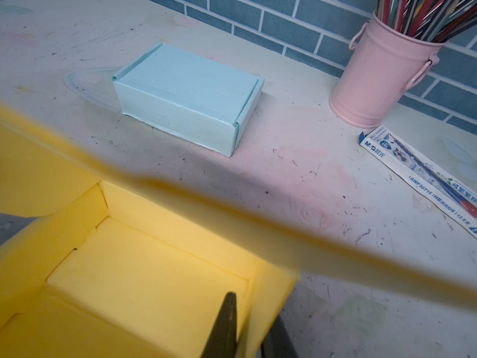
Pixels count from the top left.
the pink cup at (392, 60) lateral side vs the fingertips:
right
forward reach from the gripper tips to the pink cup at (392, 60):
22.3 cm
the light blue box at (185, 93) in-plane fingertip correction:
6.6 cm to the left, 7.3 cm up
the light blue box at (185, 93) distance along gripper axis:
19.4 cm
